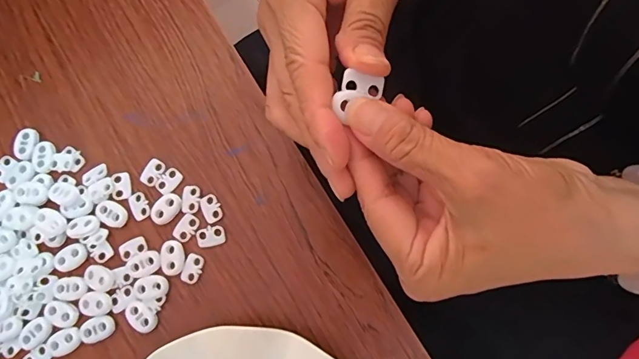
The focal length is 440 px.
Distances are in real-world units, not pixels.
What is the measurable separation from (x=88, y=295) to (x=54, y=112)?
0.137m

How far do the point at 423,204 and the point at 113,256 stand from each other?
0.691 feet

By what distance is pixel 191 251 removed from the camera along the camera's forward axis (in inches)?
11.45

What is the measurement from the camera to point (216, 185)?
299 millimetres

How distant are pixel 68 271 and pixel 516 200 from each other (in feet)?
0.926

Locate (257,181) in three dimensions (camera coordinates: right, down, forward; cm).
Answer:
(-4.2, 0.1, 29.8)

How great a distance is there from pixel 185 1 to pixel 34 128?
0.144 metres

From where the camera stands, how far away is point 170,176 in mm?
302

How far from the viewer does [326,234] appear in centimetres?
28.8

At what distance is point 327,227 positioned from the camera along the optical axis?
0.289 m

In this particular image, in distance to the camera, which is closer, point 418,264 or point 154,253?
point 418,264

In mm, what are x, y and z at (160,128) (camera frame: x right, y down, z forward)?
(-113, -36, 310)

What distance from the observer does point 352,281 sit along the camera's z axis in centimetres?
28.1

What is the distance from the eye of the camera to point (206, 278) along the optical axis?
28.8 cm

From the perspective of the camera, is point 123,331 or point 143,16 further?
point 143,16

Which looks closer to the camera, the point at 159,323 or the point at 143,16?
the point at 159,323

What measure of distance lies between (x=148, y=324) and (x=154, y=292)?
0.020 meters

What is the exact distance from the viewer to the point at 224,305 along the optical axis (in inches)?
11.21

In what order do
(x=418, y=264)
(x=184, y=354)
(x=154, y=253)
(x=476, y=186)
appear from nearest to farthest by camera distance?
1. (x=476, y=186)
2. (x=418, y=264)
3. (x=184, y=354)
4. (x=154, y=253)

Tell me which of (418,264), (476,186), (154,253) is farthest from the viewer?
(154,253)

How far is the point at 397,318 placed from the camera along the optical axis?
0.275 meters

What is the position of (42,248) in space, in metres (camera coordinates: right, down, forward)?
(-0.188, 0.047, 0.296)
